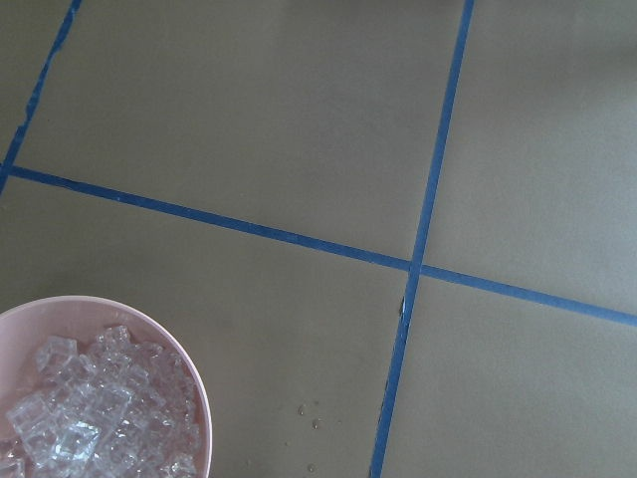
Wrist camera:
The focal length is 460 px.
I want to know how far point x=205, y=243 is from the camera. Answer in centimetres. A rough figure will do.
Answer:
About 43 centimetres
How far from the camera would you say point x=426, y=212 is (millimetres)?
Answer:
About 447 millimetres
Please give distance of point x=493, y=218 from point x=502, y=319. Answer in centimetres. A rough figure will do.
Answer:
About 10 centimetres
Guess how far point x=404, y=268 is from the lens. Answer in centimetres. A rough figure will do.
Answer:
About 44 centimetres
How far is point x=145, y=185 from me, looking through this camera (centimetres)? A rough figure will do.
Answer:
About 44 centimetres
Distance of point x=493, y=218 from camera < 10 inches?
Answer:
No
